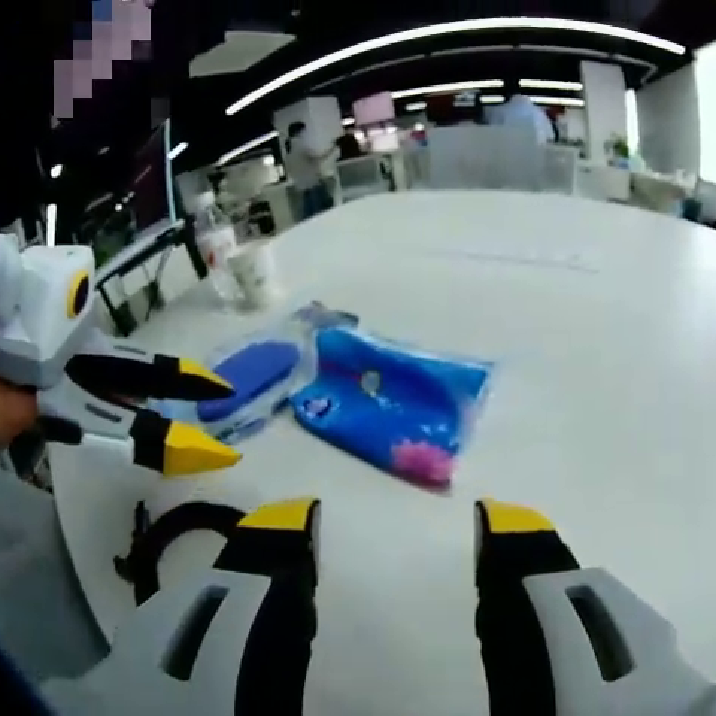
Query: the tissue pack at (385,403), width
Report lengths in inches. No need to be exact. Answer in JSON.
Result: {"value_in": 3}
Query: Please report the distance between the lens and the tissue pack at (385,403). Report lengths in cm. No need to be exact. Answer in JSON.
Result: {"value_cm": 21}
